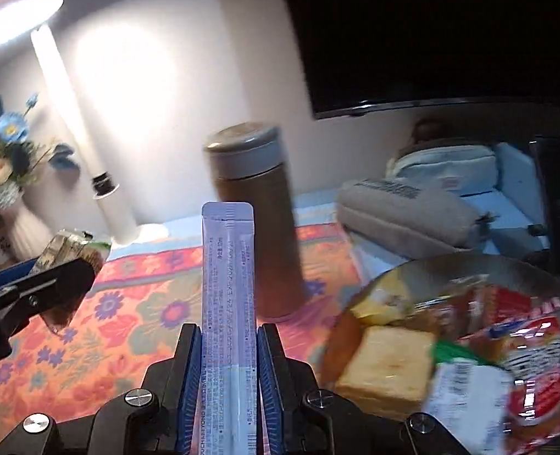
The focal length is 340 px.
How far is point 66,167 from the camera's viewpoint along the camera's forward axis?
0.535 meters

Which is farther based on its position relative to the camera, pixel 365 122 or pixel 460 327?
pixel 365 122

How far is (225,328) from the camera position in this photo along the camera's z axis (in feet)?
0.382

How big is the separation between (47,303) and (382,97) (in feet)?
1.430

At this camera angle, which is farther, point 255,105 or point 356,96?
point 255,105

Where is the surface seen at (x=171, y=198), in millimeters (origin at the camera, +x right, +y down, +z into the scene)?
(-196, -55, 594)

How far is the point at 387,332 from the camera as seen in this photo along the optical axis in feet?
0.757

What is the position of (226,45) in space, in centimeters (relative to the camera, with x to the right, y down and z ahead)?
(-7.3, -28.3, 46.5)

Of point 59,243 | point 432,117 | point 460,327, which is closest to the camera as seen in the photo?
point 59,243

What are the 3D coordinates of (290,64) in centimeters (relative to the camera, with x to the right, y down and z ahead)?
(2.5, -25.4, 48.7)

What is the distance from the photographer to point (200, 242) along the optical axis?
49.2 centimetres

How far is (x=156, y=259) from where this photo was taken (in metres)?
0.470

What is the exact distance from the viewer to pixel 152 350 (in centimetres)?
34.0

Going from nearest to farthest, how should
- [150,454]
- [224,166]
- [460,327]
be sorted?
[150,454], [460,327], [224,166]

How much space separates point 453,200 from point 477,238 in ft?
0.173

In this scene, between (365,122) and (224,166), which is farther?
(365,122)

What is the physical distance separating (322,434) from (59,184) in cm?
67.6

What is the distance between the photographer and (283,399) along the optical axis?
80 mm

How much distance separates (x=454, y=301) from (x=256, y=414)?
190 millimetres

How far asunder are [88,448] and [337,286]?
34.4 centimetres

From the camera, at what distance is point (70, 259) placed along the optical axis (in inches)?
5.64

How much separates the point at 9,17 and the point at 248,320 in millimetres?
429

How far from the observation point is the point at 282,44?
469 mm
